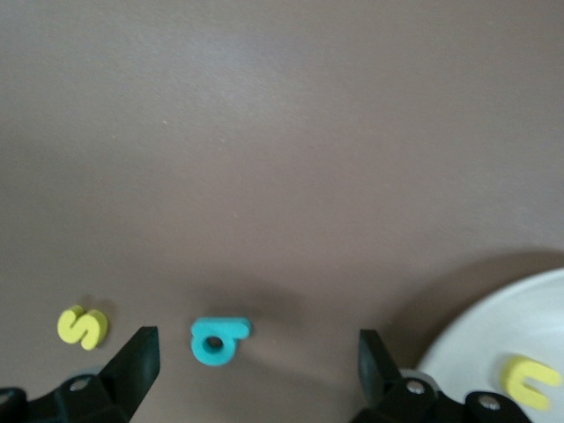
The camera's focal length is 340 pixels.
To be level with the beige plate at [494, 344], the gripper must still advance 16 mm.
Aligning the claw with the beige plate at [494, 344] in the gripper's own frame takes 125 mm to the right and 13 mm down.
